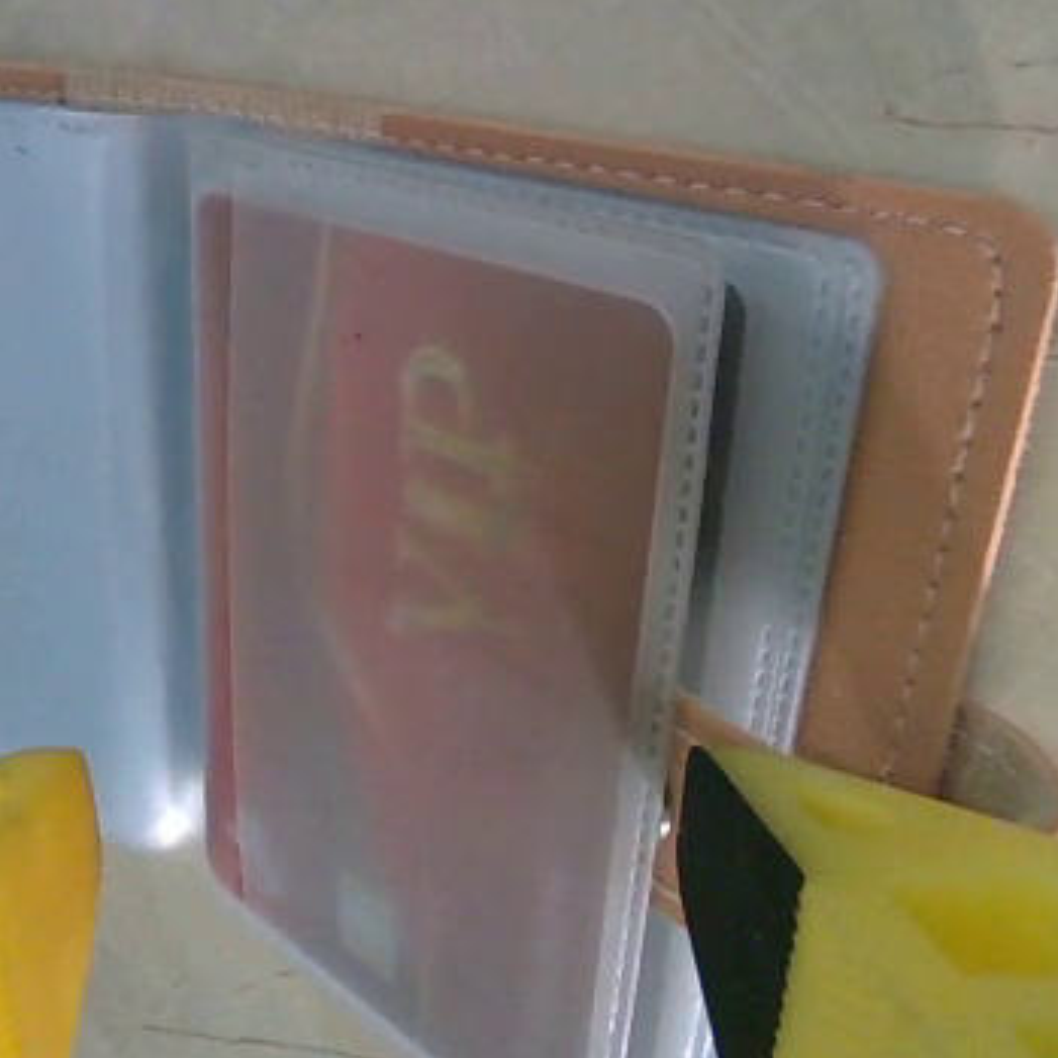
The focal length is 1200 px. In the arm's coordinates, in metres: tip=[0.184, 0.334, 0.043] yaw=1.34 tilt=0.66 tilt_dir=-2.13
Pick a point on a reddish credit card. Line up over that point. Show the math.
Reddish credit card: pixel (435, 441)
Going straight down, the gripper lands at: (503, 714)
Gap right in the image: about -0.006 m
Gap up in the image: about 0.025 m
Image right, in the arm's axes = (cos(yaw), sin(yaw)) = (cos(1.34), sin(1.34)) = (0.229, 0.973)
Image up, in the arm's axes = (-sin(yaw), cos(yaw)) = (-0.973, 0.229)
Move = gap right * image right + gap up * image up = -0.006 * (0.229, 0.973) + 0.025 * (-0.973, 0.229) = (-0.026, 0.000) m
New position = tip + move = (0.184, 0.334) + (-0.026, 0.000) = (0.158, 0.334) m
Distance to move = sqrt((-0.026)^2 + 0.000^2) = 0.026 m
Lined up already (within 0.02 m)? 0.026 >= 0.02, so no
